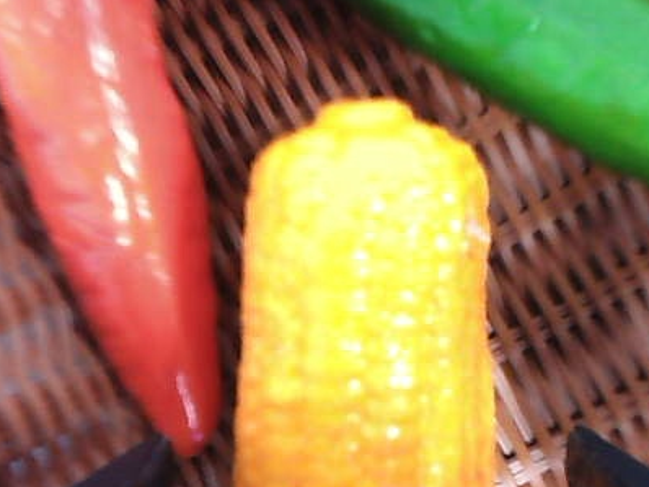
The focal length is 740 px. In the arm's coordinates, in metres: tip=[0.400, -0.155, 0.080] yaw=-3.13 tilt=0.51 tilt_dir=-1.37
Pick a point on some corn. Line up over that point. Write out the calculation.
Corn: at (364, 388)
Going straight down, the gripper lands at: (378, 450)
Error right in the image ≈ -0.001 m
Error up in the image ≈ 0.010 m
Image right, in the arm's axes = (cos(yaw), sin(yaw)) = (cos(-3.13), sin(-3.13)) = (-1.000, -0.012)
Image up, in the arm's axes = (-sin(yaw), cos(yaw)) = (0.012, -1.000)
Move = error right × image right + error up × image up = -0.001 × (-1.000, -0.012) + 0.010 × (0.012, -1.000) = (0.001, -0.010) m
Goal = tip + move = (0.400, -0.155) + (0.001, -0.010) = (0.401, -0.165) m
Distance to move = √(0.001² + (-0.010)²) = 0.010 m
Already lined up (within 0.02 m)? 0.010 < 0.02, so yes
